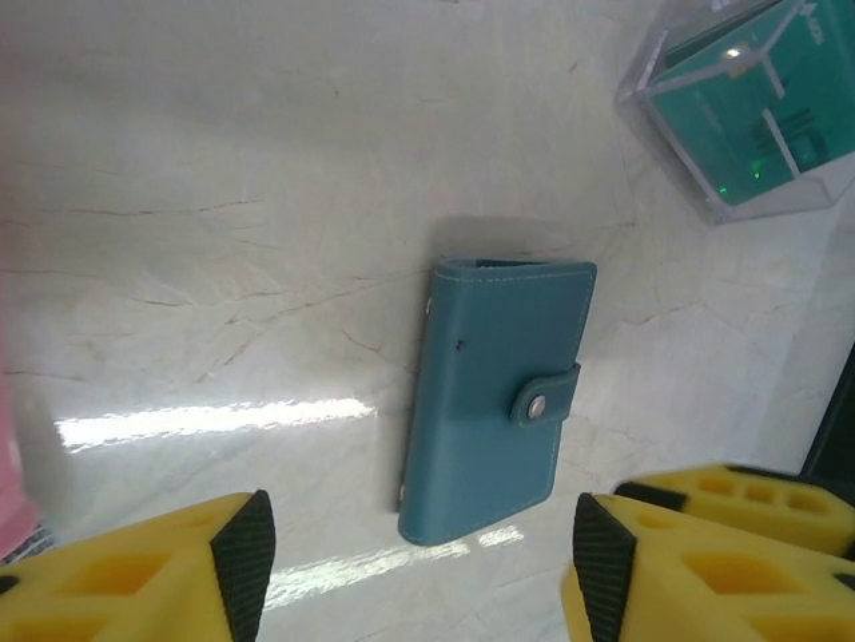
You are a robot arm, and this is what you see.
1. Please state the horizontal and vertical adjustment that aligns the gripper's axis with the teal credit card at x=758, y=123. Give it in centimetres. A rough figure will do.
right 13 cm / up 5 cm
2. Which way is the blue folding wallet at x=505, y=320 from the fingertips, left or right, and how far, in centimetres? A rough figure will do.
right 3 cm
